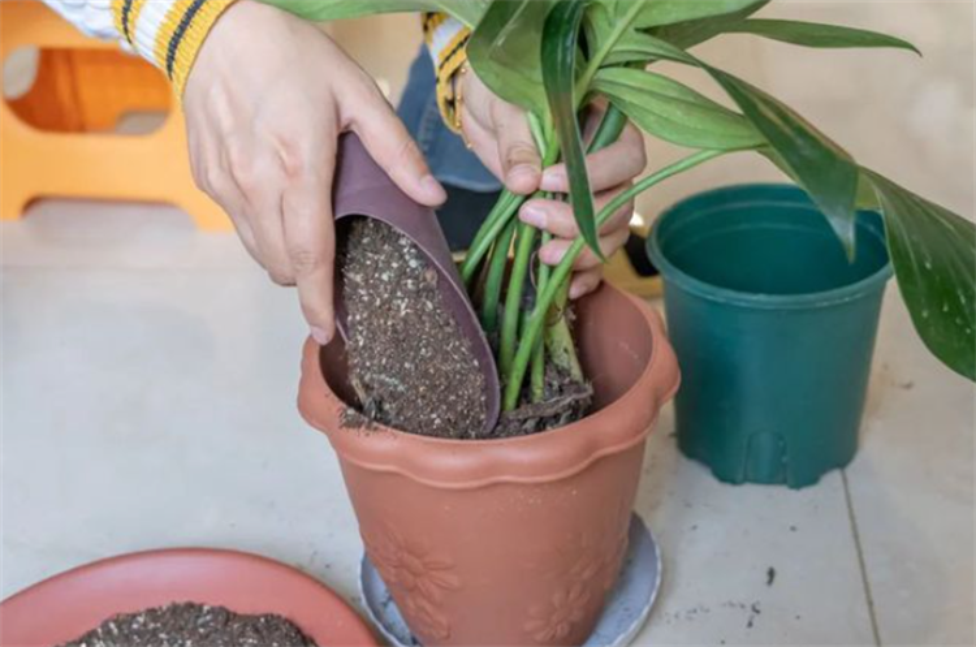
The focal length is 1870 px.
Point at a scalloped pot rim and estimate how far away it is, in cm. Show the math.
Position in the image: (506, 452)
Opposite edges: (337, 449), (673, 395)
Apparent span = sqrt((673 - 337)^2 + (449 - 395)^2) = 340 px
Physical span: about 17.9 cm
Distance from the camera = focal length * physical span / apparent span = 1870 * 17.9 / 340 = 98.5 cm
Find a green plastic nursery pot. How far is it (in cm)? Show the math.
Position in the image: (768, 331)
Opposite edges: (752, 185), (784, 482)
Apparent span = sqrt((784 - 752)^2 + (482 - 185)^2) = 299 px
Physical span: about 19.6 cm
Distance from the camera = focal length * physical span / apparent span = 1870 * 19.6 / 299 = 122.6 cm
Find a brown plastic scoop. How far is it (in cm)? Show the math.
Position in the image: (424, 234)
Opposite edges: (341, 138), (497, 419)
Apparent span = sqrt((497 - 341)^2 + (419 - 138)^2) = 321 px
Physical span: about 16.9 cm
Distance from the camera = focal length * physical span / apparent span = 1870 * 16.9 / 321 = 98.5 cm
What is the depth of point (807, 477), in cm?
124.5
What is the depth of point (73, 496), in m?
1.260
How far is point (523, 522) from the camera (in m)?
0.994
